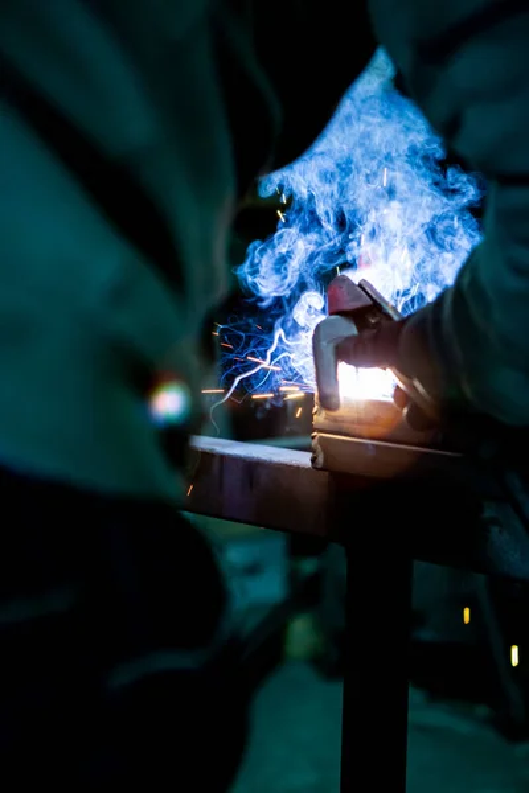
* **the metal post span across:** 7.6 cm.
